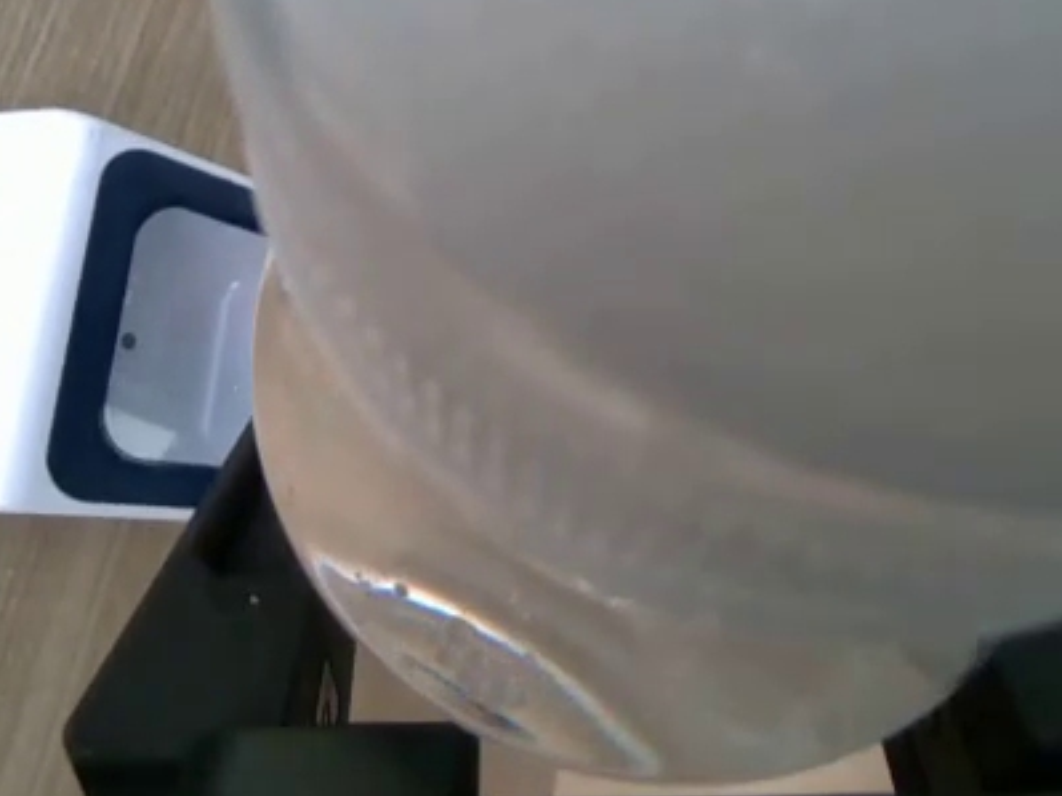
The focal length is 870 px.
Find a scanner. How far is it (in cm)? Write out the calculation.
Position in the image: (54, 328)
Edges: (37, 511), (114, 125)
Size in pixels = sqrt((114 - 37)^2 + (511 - 125)^2) = 394 px
True size ≈ 8.7 cm
Distance = focal length * true size / size in pixels = 870 * 8.7 / 394 = 19.2 cm
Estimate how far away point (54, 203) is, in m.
0.18
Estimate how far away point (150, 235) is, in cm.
20.1
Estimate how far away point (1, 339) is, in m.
0.18
